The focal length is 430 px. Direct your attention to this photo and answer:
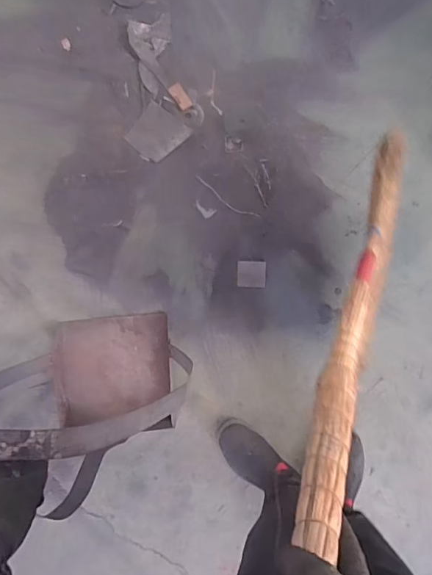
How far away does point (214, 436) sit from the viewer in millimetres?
1025

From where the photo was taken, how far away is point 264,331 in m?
1.01

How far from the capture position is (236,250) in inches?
39.40

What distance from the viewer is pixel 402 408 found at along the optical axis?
3.349 ft

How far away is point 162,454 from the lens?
1022mm

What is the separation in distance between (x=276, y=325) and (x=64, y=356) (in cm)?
49.8

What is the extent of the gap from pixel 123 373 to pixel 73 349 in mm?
130

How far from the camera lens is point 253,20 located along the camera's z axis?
984 millimetres

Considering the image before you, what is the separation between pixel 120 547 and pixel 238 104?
42.05 inches

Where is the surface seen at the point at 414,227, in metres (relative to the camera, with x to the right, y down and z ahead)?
(0.461, -0.140, 1.005)

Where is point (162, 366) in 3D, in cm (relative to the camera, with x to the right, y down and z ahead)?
(-12.4, 18.4, 100.5)

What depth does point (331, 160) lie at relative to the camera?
98.6cm

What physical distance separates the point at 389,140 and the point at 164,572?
1062 millimetres

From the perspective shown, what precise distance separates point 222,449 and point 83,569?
1.461 feet

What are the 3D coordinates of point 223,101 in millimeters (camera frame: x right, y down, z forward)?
(17, -427, 977)

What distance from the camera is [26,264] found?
3.294 feet

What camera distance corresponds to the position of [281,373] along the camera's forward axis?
101.6cm

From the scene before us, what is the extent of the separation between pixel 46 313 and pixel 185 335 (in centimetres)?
32.8
